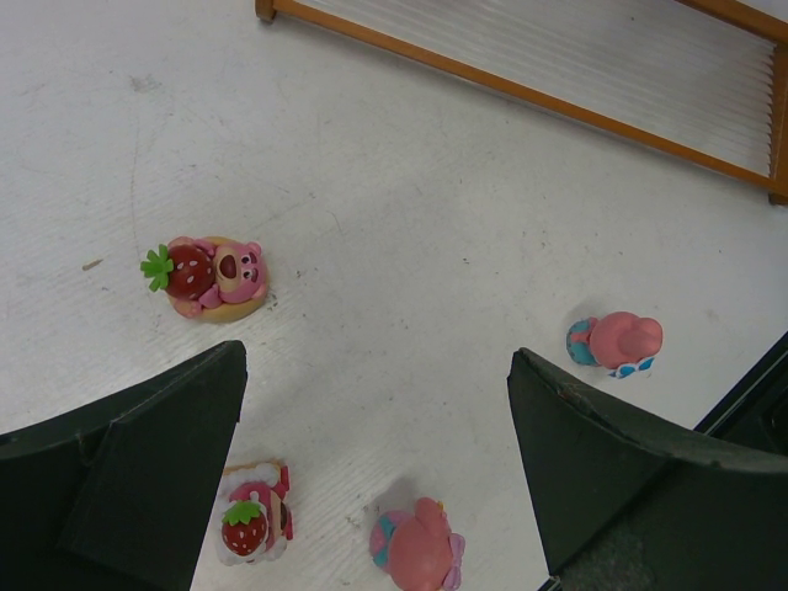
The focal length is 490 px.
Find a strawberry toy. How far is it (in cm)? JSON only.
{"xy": [179, 270], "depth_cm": 26.1}
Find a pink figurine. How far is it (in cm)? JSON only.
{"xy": [416, 548], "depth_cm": 26.6}
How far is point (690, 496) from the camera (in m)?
0.060
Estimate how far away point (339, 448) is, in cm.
31.5
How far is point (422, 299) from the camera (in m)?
0.348
